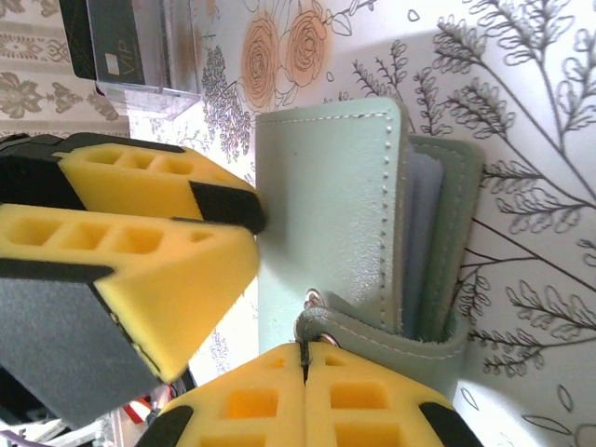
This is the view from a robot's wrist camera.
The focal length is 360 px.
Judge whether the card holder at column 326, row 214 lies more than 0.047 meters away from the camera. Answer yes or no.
Yes

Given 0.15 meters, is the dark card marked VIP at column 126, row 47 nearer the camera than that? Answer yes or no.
No

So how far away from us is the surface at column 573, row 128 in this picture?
0.07 meters

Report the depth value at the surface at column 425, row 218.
0.09 meters

